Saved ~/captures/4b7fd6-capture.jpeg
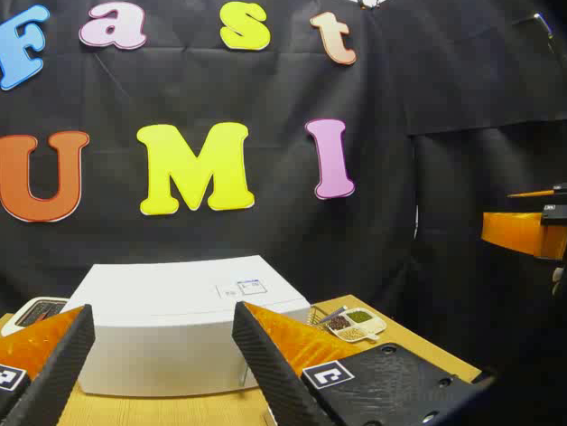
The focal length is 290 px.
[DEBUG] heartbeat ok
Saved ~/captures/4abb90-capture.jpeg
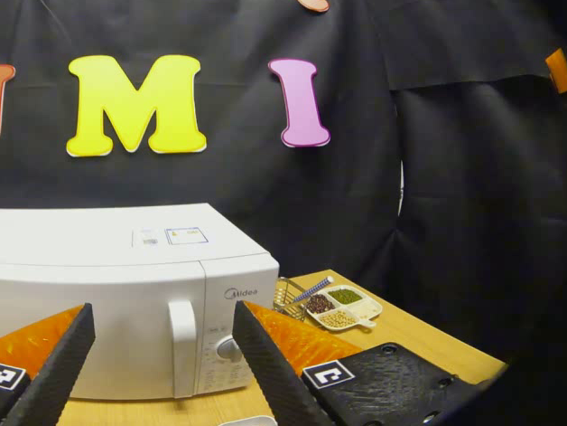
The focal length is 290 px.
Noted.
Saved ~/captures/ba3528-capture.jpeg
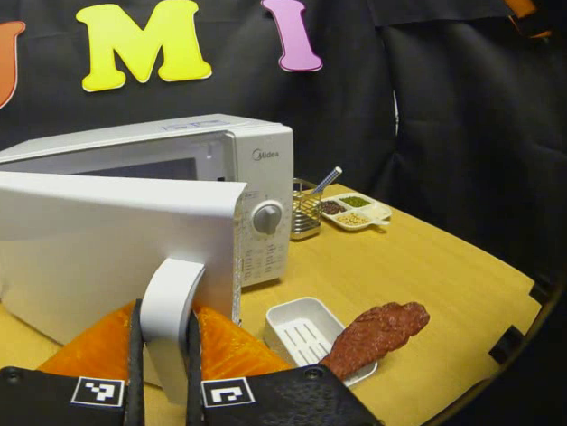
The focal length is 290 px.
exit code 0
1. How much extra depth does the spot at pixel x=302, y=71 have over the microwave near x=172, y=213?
approximately 67.5 cm
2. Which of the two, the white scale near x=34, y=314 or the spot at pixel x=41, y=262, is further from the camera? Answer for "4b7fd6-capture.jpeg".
the spot at pixel x=41, y=262
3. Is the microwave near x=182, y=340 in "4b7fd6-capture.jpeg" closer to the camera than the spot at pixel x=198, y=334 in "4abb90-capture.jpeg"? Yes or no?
no
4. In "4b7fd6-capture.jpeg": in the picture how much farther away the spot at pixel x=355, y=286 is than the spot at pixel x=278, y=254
approximately 15.0 cm
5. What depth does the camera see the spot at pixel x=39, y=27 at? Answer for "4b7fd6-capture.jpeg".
approximately 45.9 cm
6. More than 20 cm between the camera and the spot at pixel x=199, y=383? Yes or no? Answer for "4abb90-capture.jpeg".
yes
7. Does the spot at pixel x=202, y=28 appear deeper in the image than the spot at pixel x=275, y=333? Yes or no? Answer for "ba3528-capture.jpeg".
yes
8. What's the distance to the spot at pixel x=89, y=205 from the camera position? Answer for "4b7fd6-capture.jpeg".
approximately 63.5 cm
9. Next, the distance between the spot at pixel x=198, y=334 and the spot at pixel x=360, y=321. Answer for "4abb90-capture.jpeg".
approximately 35.4 cm
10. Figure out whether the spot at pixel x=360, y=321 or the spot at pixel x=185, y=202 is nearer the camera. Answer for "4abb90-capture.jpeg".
the spot at pixel x=360, y=321
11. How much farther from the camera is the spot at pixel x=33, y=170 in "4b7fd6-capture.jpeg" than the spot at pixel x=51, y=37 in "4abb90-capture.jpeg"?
15.2 cm
